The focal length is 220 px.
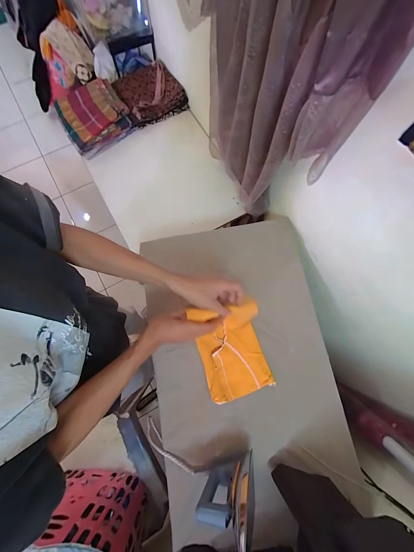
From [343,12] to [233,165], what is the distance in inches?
22.37

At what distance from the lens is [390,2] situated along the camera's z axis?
253mm

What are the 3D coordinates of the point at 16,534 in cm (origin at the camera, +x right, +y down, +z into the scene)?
(-19.2, 26.1, 22.6)

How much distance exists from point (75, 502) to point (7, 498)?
0.623m

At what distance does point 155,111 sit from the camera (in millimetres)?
927

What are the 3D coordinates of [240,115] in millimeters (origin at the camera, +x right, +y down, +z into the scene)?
(90, -431, 603)

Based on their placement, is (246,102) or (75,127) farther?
(75,127)

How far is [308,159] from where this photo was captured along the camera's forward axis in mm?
520

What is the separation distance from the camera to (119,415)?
2.934 ft

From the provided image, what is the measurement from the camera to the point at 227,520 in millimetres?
399

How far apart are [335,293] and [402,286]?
20.7 centimetres

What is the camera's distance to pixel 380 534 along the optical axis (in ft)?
1.147

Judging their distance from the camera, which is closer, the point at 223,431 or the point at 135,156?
the point at 223,431

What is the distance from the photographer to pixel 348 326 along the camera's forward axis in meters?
0.717

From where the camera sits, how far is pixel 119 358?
1.464 ft

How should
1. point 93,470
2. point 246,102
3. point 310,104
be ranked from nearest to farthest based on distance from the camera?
point 310,104, point 246,102, point 93,470

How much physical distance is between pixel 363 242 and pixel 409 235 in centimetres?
10.9

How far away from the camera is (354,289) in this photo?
61.6cm

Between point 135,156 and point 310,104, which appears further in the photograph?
point 135,156

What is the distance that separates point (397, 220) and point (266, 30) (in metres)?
0.423

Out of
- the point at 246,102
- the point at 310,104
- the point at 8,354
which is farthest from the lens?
the point at 246,102

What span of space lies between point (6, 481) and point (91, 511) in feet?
1.970

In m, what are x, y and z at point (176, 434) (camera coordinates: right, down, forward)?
(-0.078, 0.399, 0.565)
